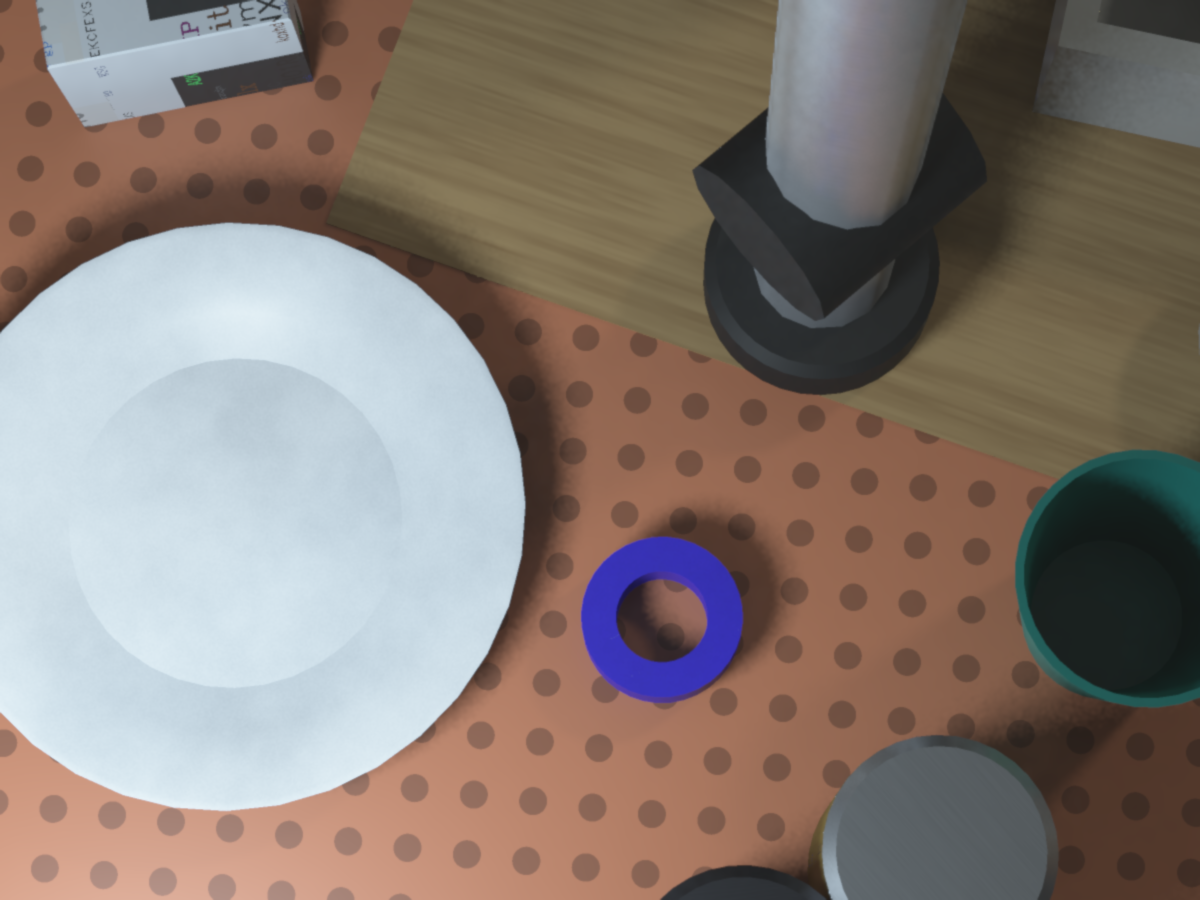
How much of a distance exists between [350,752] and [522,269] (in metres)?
0.187

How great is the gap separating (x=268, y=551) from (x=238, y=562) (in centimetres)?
1.1

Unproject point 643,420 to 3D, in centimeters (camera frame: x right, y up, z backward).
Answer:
(1.6, 1.1, -109.3)

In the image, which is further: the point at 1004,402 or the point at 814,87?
the point at 1004,402

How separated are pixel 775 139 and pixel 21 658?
34.6cm

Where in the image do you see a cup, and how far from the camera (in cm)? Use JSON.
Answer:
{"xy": [1116, 579], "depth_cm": 107.5}

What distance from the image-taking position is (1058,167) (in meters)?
1.107

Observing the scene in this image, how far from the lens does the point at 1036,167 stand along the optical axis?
1107mm

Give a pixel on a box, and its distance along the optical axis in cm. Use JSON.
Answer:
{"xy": [169, 52], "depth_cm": 105.9}

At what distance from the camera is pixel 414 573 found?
3.534ft

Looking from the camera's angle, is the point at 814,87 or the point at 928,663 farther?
the point at 928,663

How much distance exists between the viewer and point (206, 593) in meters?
1.081

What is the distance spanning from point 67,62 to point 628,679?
0.288 meters

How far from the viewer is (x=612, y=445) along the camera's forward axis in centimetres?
109.2

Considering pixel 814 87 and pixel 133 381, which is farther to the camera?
pixel 133 381

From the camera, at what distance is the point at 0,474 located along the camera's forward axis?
107.9 centimetres

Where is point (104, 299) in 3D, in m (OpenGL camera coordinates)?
(-0.176, 0.054, -1.086)

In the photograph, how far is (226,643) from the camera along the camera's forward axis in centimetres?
107.7

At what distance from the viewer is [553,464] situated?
109.1 centimetres
